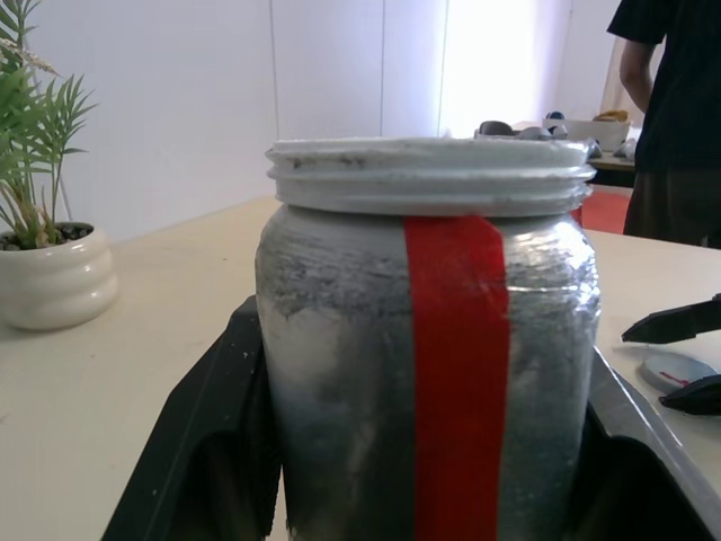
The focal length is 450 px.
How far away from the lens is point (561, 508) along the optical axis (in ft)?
0.20

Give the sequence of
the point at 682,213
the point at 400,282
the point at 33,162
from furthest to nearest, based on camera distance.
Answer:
the point at 682,213 → the point at 33,162 → the point at 400,282

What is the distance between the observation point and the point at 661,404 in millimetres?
302

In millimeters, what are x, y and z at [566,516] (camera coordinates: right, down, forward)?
(30, 35, 63)

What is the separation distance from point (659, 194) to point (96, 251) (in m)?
1.04

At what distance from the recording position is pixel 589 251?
0.06m

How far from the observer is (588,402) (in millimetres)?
63

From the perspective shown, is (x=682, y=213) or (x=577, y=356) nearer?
(x=577, y=356)

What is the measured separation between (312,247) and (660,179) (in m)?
1.10

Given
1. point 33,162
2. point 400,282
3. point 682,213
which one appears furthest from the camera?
point 682,213

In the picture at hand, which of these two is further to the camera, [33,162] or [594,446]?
[33,162]

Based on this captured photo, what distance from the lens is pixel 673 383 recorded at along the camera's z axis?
12.23 inches

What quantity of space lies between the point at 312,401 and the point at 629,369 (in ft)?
1.15

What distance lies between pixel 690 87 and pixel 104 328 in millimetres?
1107

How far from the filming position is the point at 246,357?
0.07 metres

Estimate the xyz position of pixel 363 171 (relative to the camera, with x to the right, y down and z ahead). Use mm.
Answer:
(0, -13, 57)

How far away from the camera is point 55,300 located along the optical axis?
15.44 inches

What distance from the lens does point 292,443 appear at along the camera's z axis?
0.209 ft

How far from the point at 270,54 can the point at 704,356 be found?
71.6 cm

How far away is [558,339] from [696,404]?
319 millimetres

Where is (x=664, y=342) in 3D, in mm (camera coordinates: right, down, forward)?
(245, 57, 353)

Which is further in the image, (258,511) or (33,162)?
(33,162)

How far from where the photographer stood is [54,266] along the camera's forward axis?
0.39 meters
